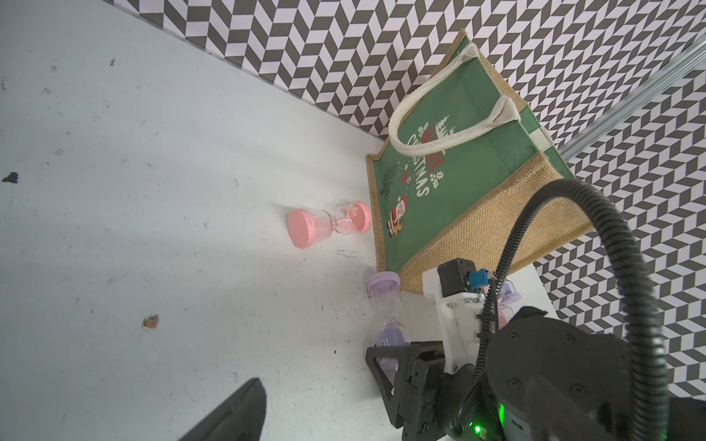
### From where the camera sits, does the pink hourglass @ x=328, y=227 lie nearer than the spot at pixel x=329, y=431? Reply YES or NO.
NO

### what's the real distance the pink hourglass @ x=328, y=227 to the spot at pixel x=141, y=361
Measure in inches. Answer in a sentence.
Measured point to point, the pink hourglass @ x=328, y=227 and the spot at pixel x=141, y=361 are 8.0 in apart.

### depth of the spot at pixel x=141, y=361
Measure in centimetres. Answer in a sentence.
From where the picture was taken, the spot at pixel x=141, y=361 is about 20.6 cm away.

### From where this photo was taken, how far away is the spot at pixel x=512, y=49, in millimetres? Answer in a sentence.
The camera sees the spot at pixel x=512, y=49 at a depth of 475 mm.

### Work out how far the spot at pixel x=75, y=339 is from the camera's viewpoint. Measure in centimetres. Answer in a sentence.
Seen from the camera, the spot at pixel x=75, y=339 lies at a depth of 19.6 cm.

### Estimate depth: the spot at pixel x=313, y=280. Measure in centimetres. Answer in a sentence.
From the viewpoint of this photo, the spot at pixel x=313, y=280 is 30.9 cm away.

